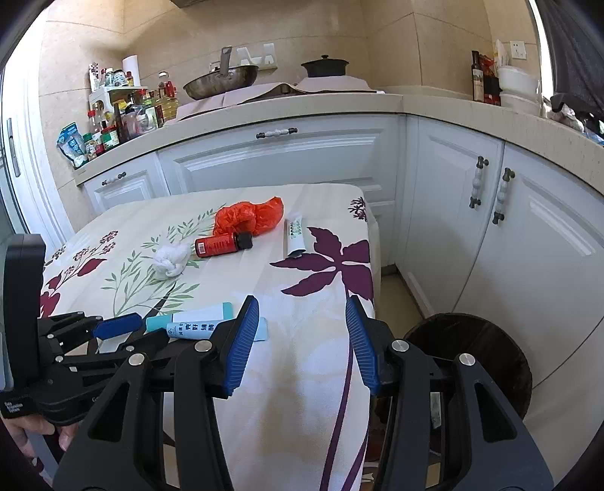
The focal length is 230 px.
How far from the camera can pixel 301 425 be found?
11.4cm

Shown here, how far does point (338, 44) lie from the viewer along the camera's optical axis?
0.874m

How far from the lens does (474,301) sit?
46.2 cm

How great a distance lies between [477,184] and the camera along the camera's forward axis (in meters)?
0.376

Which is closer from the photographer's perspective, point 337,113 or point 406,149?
point 337,113

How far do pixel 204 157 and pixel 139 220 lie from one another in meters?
0.315

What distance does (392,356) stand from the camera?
0.240 feet

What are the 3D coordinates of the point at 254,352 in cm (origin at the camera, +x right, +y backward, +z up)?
(-3.8, -16.4, -8.4)

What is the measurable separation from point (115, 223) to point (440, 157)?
86.4 cm

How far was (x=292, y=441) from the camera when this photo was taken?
4.12 inches

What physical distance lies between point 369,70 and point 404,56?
1.256ft

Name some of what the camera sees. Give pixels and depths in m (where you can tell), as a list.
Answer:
- dark round trash bin (494, 352)
- beige countertop (339, 103): 0.580 m
- black lidded pot (324, 65): 0.721 m
- metal wok (223, 81): 0.657 m

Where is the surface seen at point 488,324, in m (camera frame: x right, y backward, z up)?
(0.346, -0.312, -0.151)

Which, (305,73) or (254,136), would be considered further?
(305,73)

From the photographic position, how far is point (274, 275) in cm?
23.7

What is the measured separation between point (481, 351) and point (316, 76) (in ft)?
3.348

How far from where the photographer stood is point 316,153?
67.7 cm

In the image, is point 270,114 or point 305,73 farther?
point 305,73
